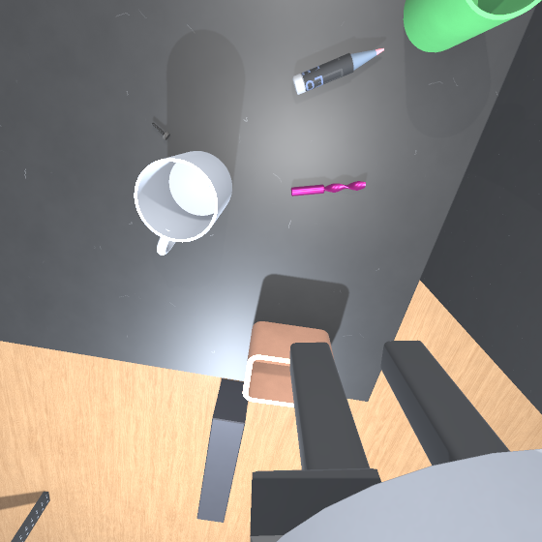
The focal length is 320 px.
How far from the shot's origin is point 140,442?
1.694 meters

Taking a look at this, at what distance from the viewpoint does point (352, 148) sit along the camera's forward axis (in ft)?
1.211

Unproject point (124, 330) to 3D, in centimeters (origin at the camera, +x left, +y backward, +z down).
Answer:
(22.3, -48.5, 9.0)

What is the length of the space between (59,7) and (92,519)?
2637mm

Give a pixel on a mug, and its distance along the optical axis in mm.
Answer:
(182,196), 394 mm

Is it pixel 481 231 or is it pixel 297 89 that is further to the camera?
pixel 481 231

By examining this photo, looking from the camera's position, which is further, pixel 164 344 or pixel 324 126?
pixel 164 344

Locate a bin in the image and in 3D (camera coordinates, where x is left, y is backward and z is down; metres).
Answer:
[276,348], at (-0.007, -0.416, 0.102)

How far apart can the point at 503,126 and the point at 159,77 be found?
90.8 cm

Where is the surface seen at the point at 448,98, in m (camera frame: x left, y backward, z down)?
(-0.192, -0.345, -0.187)

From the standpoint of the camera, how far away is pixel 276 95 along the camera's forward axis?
1.146 feet

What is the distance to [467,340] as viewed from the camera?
1.365m

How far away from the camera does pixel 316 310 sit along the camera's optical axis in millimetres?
460

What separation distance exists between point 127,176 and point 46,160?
0.097 metres

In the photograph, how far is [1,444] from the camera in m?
1.735

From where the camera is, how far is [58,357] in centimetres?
147.3

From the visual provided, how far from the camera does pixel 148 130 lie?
14.48 inches

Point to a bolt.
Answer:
(162,132)

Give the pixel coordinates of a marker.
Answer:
(332, 70)

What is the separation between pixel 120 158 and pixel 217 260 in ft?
0.557

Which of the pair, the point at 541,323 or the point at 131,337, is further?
the point at 541,323
